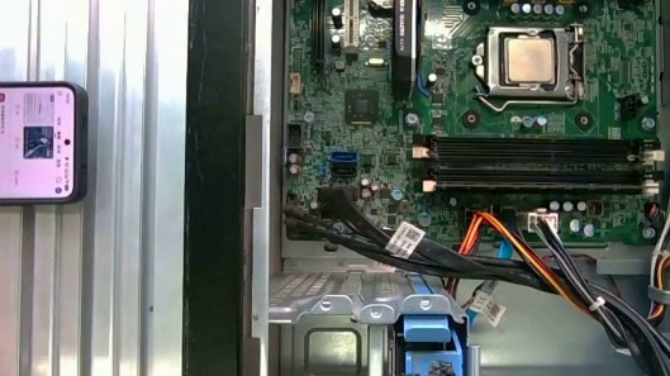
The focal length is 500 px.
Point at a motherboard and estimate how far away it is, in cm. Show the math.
Pixel: (473, 28)
Edge pixels: (289, 64), (656, 68)
Size in pixels = sqrt((656 - 289)^2 + (68 - 64)^2) = 367 px
True size ≈ 24.4 cm
Depth = focal length * true size / size in pixels = 500 * 24.4 / 367 = 33.2 cm
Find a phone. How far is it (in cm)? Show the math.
Pixel: (36, 118)
Edge pixels: (37, 82), (37, 203)
Size in pixels = 203 - 82 = 121 px
True size ≈ 7.9 cm
Depth = focal length * true size / size in pixels = 500 * 7.9 / 121 = 32.6 cm
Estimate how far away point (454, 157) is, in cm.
31.8
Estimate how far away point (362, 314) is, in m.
0.181
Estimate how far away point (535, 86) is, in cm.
32.5
